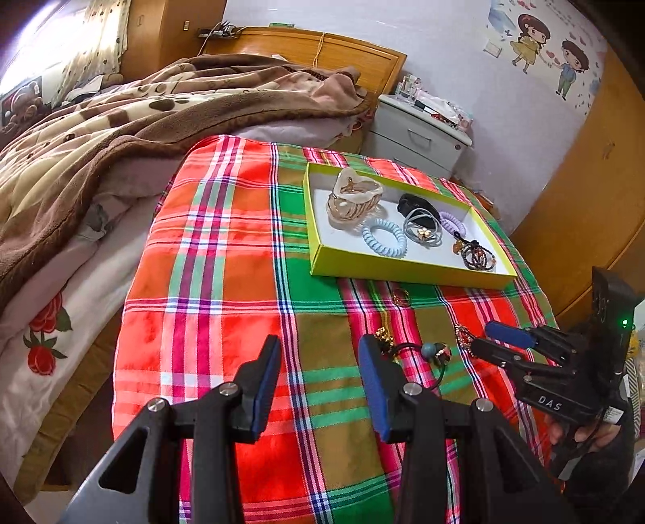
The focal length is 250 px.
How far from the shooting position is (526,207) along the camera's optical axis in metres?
1.065

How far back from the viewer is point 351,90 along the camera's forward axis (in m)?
0.747

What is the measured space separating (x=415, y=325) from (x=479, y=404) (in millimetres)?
144

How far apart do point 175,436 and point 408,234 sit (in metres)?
0.288

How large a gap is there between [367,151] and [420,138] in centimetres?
23.2

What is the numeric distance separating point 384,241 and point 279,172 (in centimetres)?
16.3

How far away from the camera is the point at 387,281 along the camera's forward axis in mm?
230

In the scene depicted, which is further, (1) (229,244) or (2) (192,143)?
(2) (192,143)

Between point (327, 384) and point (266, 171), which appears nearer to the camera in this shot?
point (327, 384)

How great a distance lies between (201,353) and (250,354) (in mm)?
33

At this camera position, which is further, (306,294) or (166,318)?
(306,294)

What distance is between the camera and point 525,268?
35.1 cm

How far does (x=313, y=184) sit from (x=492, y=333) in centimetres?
27.1

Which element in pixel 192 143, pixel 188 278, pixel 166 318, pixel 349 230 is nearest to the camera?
pixel 166 318

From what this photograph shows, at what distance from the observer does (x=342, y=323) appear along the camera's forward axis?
0.187 meters

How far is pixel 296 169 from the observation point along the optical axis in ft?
1.040

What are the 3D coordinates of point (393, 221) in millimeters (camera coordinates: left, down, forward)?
(-92, -70, 295)

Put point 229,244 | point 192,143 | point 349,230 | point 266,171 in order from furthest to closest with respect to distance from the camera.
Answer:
1. point 192,143
2. point 266,171
3. point 349,230
4. point 229,244

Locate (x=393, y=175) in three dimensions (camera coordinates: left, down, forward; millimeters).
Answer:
(-121, -166, 370)

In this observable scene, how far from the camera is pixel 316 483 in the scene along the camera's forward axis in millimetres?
111

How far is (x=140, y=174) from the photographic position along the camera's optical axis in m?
0.305

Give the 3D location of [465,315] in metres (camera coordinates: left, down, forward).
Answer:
(-0.155, 0.040, 0.229)

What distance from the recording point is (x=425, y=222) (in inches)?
11.86
